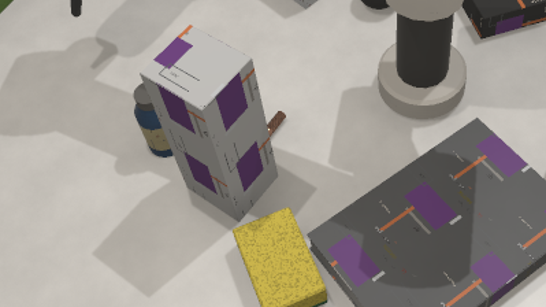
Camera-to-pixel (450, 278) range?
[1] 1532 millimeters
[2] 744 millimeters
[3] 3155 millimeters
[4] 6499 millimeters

[2]

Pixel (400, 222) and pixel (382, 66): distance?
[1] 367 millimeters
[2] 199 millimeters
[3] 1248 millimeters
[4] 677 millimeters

[2]

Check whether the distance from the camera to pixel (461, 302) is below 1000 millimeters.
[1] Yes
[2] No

[1]

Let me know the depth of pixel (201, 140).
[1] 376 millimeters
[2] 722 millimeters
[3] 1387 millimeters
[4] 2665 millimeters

[2]

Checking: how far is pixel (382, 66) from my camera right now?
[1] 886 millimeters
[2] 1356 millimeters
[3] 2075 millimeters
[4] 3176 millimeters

[1]

